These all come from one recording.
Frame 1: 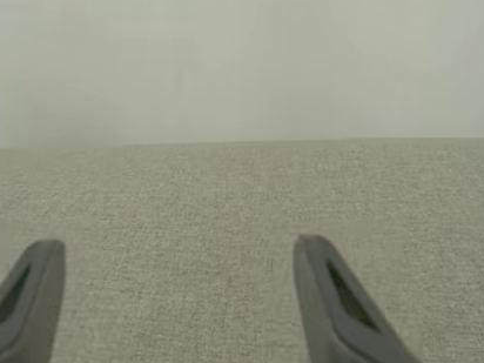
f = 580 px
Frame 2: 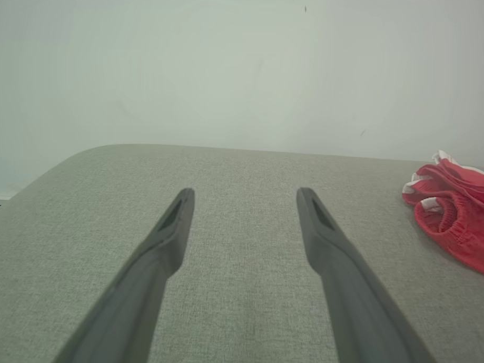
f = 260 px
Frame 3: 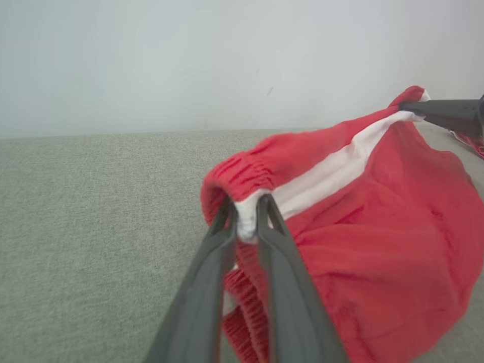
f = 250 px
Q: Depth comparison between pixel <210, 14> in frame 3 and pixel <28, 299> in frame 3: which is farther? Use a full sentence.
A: Measured from the camera, the farther of pixel <210, 14> in frame 3 and pixel <28, 299> in frame 3 is pixel <210, 14> in frame 3.
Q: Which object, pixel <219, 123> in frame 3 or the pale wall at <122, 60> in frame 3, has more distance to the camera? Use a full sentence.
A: Depth comparison of pixel <219, 123> in frame 3 and the pale wall at <122, 60> in frame 3: the farther is pixel <219, 123> in frame 3.
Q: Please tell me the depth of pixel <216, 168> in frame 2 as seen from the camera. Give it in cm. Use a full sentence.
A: The estimated depth of pixel <216, 168> in frame 2 from the camera is 38.4 cm.
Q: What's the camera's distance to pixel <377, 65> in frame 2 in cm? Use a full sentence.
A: The range from the camera to pixel <377, 65> in frame 2 is 55.2 cm.
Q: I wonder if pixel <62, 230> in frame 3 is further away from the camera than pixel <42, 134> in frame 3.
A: No.
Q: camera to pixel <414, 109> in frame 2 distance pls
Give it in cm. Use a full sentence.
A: Measured from the camera, pixel <414, 109> in frame 2 is 59.1 cm away.
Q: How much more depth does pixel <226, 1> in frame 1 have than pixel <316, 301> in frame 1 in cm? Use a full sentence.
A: Measured from the camera, pixel <226, 1> in frame 1 sits behind pixel <316, 301> in frame 1 by 39.5 cm.
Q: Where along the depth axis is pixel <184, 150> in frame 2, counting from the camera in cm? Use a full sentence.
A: Looking through the camera, pixel <184, 150> in frame 2 is about 45.3 cm away.
